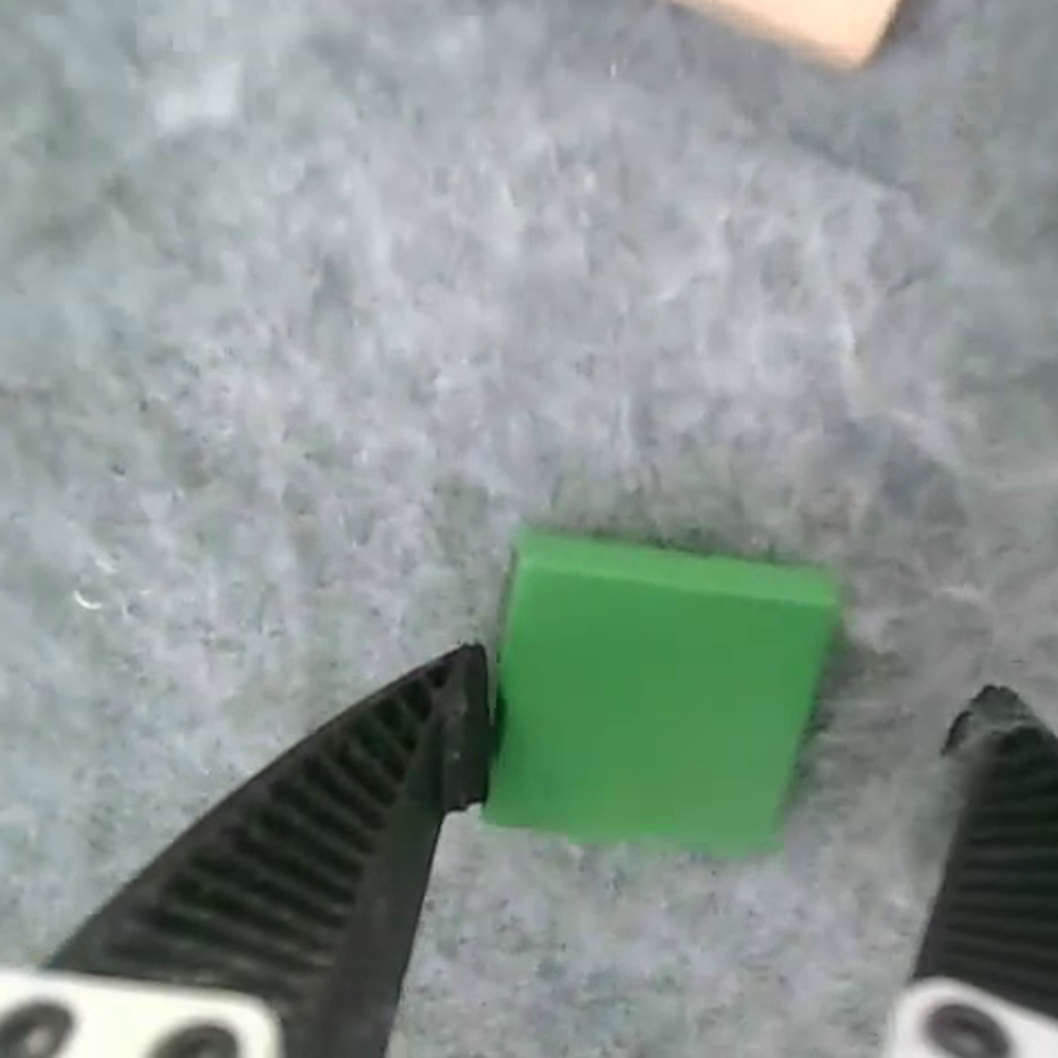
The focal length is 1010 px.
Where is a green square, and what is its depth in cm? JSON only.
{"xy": [657, 686], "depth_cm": 11.3}
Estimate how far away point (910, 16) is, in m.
0.100
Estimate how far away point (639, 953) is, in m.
0.136
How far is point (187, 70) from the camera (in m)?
0.103
